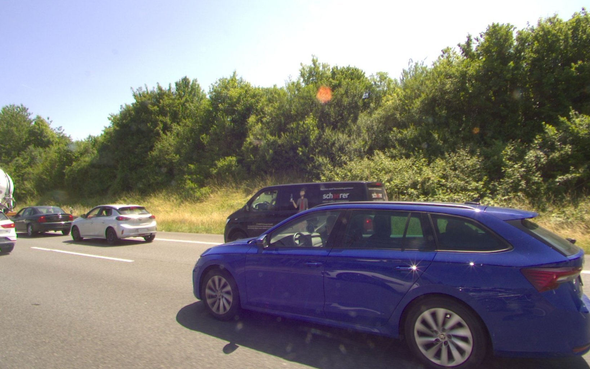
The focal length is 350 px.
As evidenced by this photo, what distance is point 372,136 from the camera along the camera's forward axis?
23.5m

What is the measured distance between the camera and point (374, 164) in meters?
20.7

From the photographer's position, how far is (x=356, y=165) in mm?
22094

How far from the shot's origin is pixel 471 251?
2.96 metres

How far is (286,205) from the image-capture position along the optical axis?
30.1 feet

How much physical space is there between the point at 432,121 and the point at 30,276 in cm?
1997

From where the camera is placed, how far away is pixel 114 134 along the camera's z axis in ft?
113

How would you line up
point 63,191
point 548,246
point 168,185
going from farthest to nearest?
point 63,191 > point 168,185 > point 548,246

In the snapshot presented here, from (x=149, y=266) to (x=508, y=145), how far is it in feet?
57.5

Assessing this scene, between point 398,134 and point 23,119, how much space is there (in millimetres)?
56327

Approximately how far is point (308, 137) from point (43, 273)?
61.3ft

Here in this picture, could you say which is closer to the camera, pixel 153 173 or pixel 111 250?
pixel 111 250

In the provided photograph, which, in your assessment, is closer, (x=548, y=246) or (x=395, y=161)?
(x=548, y=246)

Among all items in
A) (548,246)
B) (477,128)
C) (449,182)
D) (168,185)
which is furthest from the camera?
(168,185)

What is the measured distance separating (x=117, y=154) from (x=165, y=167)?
5.89 m

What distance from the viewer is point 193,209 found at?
24232mm

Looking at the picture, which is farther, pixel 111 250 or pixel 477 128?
pixel 477 128

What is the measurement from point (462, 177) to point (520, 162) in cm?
251

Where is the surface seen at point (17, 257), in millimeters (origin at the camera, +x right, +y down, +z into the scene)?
(-7757, 1971, 9744)

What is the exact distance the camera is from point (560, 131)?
731 inches

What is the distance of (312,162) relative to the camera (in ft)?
78.5

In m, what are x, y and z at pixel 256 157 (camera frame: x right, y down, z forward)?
(-2.95, -1.97, 27.14)

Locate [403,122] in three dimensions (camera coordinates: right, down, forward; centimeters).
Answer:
(700, -386, 2314)
